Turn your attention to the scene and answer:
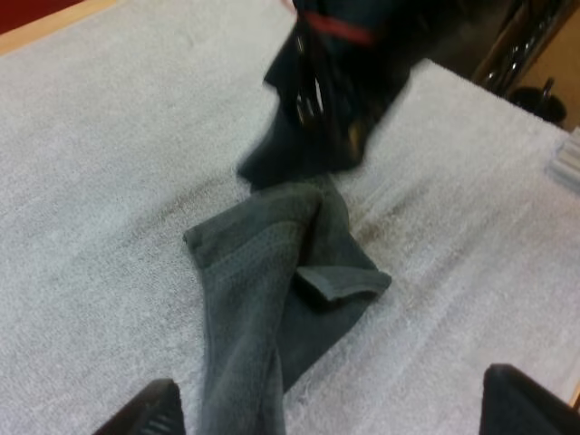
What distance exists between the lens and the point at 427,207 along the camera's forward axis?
1.659 feet

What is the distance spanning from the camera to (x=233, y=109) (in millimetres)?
564

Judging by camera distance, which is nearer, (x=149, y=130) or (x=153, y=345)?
(x=153, y=345)

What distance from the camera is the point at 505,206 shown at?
513 millimetres

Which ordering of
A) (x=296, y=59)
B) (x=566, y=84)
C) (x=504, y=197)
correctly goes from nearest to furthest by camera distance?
1. (x=296, y=59)
2. (x=504, y=197)
3. (x=566, y=84)

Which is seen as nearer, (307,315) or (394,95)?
(394,95)

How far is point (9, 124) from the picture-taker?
1.737ft

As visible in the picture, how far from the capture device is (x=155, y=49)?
610 millimetres

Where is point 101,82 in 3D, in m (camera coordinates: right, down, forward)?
(-0.206, -0.150, 0.573)

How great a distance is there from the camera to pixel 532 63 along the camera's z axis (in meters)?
1.042

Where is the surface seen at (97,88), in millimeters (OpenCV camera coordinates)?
(-208, -142, 567)

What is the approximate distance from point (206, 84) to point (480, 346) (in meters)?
0.374

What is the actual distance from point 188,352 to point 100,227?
13.9 centimetres

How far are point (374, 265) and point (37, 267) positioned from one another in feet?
0.891

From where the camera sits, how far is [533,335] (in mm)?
437

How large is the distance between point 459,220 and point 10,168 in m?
0.406

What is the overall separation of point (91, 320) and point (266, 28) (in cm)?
39.6

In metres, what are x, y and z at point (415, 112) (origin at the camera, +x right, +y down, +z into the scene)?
(0.120, -0.120, 0.581)

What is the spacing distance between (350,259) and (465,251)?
4.03 inches

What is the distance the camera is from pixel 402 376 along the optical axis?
40.9cm

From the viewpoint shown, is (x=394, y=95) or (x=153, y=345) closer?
(x=394, y=95)

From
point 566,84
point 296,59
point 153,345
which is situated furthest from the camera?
point 566,84

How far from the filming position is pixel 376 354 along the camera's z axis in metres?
0.418
